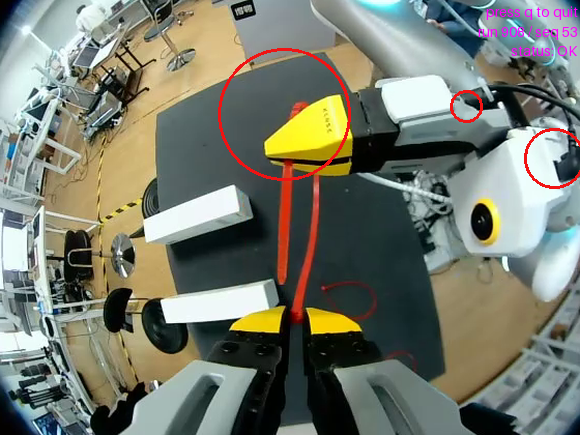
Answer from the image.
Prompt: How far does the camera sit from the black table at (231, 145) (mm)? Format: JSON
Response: {"estimate_mm": 611}

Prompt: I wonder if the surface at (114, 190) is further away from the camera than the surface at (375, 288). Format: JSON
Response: {"estimate": true}

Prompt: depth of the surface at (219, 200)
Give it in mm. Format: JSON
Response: {"estimate_mm": 470}

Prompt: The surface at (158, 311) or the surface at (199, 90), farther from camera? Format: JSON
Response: {"estimate": "surface at (199, 90)"}

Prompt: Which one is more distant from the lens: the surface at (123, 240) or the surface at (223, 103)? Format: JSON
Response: {"estimate": "surface at (123, 240)"}

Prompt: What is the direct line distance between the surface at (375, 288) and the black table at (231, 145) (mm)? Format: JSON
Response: {"estimate_mm": 563}

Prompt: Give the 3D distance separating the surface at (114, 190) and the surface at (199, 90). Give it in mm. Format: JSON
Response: {"estimate_mm": 1229}

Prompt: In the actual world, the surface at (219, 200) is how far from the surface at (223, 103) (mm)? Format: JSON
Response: {"estimate_mm": 394}

